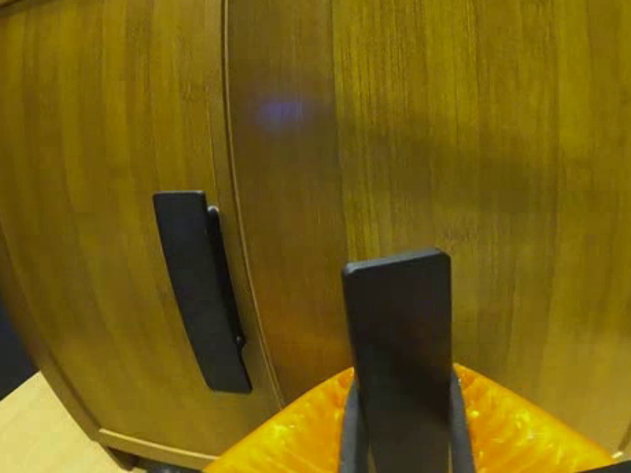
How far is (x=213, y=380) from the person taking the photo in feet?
0.929

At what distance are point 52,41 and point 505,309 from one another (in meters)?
0.343

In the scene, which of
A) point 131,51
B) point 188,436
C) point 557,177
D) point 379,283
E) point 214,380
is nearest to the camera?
point 379,283

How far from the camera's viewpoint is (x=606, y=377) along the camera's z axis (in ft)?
0.789

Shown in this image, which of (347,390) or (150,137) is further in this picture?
(150,137)

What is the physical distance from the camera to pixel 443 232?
0.541 feet

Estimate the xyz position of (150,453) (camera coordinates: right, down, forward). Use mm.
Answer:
(-192, 275, 405)

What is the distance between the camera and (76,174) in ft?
0.910

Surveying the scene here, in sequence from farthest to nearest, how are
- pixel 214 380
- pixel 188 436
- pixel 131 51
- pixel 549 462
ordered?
pixel 188 436
pixel 214 380
pixel 131 51
pixel 549 462

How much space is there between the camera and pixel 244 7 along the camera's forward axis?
11.4 cm

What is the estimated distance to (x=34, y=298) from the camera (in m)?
0.338

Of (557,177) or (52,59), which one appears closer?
(557,177)

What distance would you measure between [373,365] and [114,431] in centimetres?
43.0

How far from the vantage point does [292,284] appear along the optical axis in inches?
6.03

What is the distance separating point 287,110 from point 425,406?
11.9 centimetres

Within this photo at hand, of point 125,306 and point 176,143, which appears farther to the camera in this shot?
point 125,306

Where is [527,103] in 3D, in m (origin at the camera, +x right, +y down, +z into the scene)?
(0.083, -0.059, 0.151)

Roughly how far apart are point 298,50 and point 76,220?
24.8 cm

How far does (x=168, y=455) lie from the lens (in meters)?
0.398

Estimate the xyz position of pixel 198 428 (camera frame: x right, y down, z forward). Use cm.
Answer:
(-11.6, 20.6, 36.7)

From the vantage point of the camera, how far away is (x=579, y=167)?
0.169 metres

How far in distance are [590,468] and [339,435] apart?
0.207ft

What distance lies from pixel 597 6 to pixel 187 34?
0.225 meters
